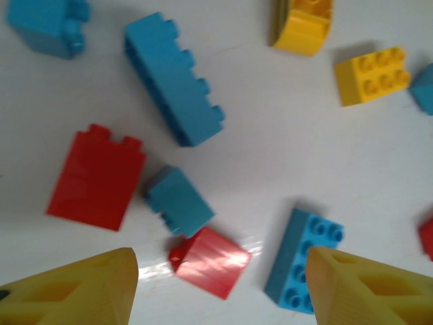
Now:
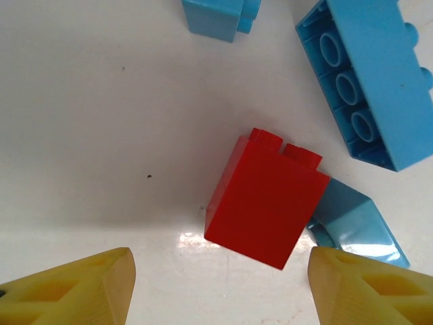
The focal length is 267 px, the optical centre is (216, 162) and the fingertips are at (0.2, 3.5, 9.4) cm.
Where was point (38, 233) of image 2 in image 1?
out of view
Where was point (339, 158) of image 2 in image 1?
[171, 149]
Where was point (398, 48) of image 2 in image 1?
[181, 67]
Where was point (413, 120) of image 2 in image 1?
[199, 113]
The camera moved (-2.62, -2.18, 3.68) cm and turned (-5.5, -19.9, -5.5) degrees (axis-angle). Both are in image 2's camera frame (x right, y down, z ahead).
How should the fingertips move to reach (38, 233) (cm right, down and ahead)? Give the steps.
Match in image 1: out of view, so can't triangulate
Depth by eye ≈ 12.6 cm
Right of the camera = (x − centre x) × depth ÷ focal length = (38 − 216) × 12.6 ÷ 267 = -8.4 cm
Down from the camera = (y − centre y) × depth ÷ focal length = (233 − 162) × 12.6 ÷ 267 = 3.4 cm
From the fingertips = (right, down, depth) − fingertips = (-8.4, 3.4, 12.6) − (0.2, 3.5, 9.4) = (-8.6, -0.1, 3.2) cm
Between the fingers? no
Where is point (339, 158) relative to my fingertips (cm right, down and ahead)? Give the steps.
Match in image 1: (171, 149)
Lens distortion: small
With the camera's turn undone = (171, 149) rotated by (5.5, 19.9, 5.5) degrees = (267, 123)
Disparity in x = 267 − 339 = -72 px
Pixels from centre = 267 − 216 = 51 px
Depth = (focal length × move right − pixels from centre × move ahead) ÷ disparity = (267 × (-2.62) − 51 × 3.68) ÷ (-72) = (-699.54 − 187.68) ÷ (-72) = -887.22 ÷ (-72) = 12.3 cm
Right of the camera = (x − centre x) × depth ÷ focal length = (339 − 216) × 12.3 ÷ 267 = 5.7 cm
Down from the camera = (y − centre y) × depth ÷ focal length = (158 − 162) × 12.3 ÷ 267 = -0.2 cm
From the fingertips = (right, down, depth) − fingertips = (5.7, -0.2, 12.3) − (0.2, 3.5, 9.4) = (5.5, -3.7, 2.9) cm
Between the fingers? no
